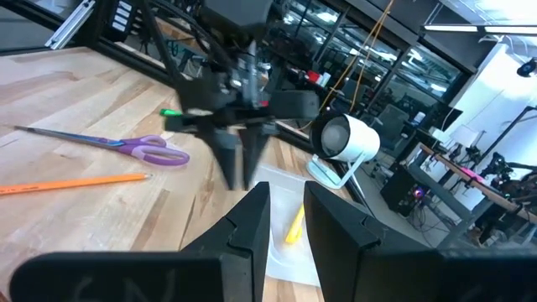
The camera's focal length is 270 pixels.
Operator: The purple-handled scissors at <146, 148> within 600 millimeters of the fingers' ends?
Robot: Yes.
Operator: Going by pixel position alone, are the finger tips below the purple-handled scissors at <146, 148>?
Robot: Yes.
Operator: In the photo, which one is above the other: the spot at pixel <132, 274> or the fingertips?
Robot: The fingertips.
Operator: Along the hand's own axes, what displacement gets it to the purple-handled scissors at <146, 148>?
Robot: 190 millimeters left, then 81 millimeters down, then 279 millimeters forward.
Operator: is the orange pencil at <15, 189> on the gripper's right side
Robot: No.
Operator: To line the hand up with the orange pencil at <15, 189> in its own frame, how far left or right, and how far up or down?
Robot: 246 millimeters left, then 66 millimeters down.
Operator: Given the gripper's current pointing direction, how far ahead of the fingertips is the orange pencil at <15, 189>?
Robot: About 126 millimeters.
